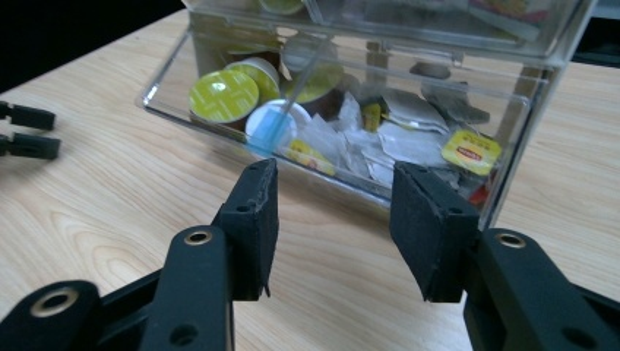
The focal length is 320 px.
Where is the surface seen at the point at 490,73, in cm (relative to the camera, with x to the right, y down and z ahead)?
(10.5, -5.9, 18.3)

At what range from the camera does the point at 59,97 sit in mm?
452

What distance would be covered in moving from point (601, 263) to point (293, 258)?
20.8cm

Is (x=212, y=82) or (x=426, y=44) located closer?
(x=426, y=44)

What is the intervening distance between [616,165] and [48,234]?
49.1cm

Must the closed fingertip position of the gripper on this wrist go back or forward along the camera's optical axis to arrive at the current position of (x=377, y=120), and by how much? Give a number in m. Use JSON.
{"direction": "forward", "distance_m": 0.105}

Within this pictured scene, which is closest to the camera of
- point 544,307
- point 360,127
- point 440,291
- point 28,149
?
point 544,307

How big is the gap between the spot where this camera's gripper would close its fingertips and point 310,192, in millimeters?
166

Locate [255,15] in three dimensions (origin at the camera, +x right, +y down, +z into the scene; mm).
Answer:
(-41, -122, 241)

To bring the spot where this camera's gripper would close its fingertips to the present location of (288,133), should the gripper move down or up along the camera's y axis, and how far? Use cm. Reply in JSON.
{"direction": "up", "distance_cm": 3.3}

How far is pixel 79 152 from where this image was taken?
0.36 metres

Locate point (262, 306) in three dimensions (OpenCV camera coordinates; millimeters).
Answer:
(-32, 88, 213)

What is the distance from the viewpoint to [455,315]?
19.7cm

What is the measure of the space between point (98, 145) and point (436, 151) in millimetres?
361

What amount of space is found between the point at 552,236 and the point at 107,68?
23.96 inches

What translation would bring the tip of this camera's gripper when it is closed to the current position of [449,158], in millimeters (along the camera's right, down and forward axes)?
(74, -16, 75)

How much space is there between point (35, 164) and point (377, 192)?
1.249 ft

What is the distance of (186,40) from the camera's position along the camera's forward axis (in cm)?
26.5

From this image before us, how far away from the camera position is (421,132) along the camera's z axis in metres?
0.20

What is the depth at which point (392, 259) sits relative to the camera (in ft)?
0.74

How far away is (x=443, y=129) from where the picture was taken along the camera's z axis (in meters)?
0.20

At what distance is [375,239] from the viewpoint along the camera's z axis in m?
0.24

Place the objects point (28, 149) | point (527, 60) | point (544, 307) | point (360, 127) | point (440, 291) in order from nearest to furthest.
point (544, 307) < point (440, 291) < point (527, 60) < point (360, 127) < point (28, 149)

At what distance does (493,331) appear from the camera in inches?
2.56

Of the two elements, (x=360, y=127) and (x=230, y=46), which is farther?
(x=230, y=46)

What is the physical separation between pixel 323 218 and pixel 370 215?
0.04 m

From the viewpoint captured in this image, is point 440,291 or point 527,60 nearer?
point 440,291
